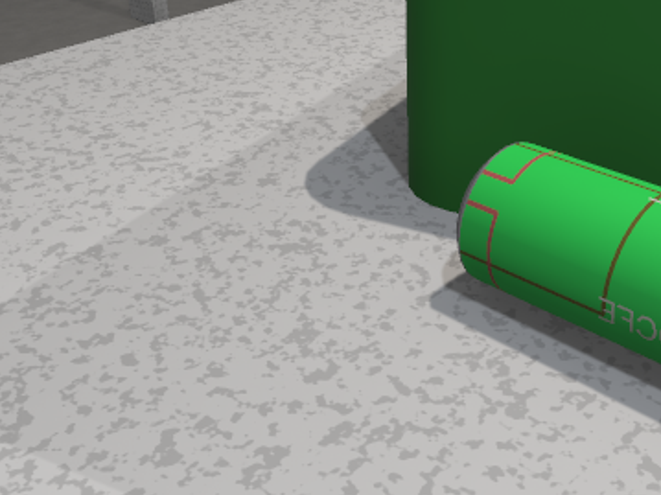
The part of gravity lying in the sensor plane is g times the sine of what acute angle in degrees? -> 60
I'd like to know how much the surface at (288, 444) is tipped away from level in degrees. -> 0
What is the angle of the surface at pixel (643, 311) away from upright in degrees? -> 5
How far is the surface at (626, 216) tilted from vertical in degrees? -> 63
